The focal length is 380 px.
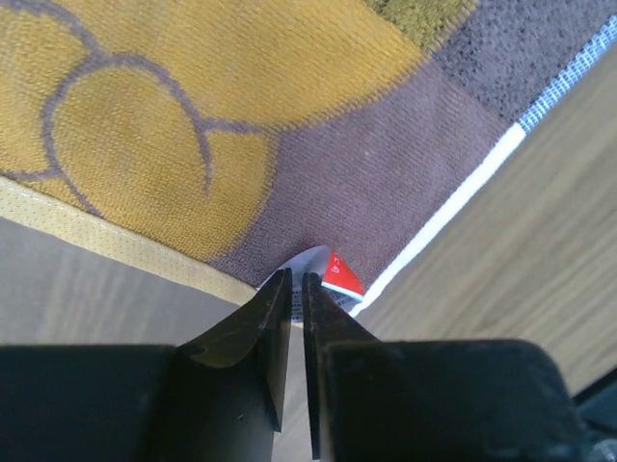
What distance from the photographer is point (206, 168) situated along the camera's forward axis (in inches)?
4.85

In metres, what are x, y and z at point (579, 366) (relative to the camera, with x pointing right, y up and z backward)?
(0.161, -0.078, -0.224)

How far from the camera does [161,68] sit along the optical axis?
10.5 centimetres

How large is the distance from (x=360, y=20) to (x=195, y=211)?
80mm

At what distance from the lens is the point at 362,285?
16.2cm

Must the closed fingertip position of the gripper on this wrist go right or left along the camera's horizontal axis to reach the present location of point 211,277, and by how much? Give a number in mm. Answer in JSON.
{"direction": "left", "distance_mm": 34}

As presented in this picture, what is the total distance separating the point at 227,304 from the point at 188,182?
0.060 metres

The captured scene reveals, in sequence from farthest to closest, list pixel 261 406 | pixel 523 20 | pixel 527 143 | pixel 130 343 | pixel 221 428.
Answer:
pixel 130 343 > pixel 527 143 > pixel 523 20 > pixel 261 406 > pixel 221 428

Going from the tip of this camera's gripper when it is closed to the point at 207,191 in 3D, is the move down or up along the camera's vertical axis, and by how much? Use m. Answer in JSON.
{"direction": "up", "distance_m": 0.032}

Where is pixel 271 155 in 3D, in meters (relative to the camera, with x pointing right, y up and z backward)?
(-0.013, 0.026, -0.123)

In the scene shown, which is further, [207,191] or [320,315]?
[207,191]

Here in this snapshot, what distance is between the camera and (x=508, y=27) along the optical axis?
0.111 meters

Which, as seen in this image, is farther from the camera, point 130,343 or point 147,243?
point 130,343

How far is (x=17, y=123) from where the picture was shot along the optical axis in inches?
4.29

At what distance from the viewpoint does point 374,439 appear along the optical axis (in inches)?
1.17

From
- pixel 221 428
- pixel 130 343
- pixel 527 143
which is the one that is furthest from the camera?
pixel 130 343

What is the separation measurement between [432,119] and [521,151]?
0.040 meters

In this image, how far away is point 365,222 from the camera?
14.4 centimetres

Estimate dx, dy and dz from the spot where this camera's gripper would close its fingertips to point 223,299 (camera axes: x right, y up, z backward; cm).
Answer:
(-3.2, -1.1, -1.1)

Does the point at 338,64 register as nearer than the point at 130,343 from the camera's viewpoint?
Yes

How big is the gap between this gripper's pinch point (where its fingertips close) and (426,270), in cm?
5.8

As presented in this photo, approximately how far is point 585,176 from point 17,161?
20.1 cm

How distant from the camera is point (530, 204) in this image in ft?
0.497

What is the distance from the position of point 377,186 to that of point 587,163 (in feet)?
0.273

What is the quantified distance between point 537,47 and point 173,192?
12.6 centimetres

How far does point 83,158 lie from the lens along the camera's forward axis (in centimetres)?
11.7

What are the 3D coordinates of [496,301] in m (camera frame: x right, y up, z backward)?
(0.090, -0.032, -0.182)
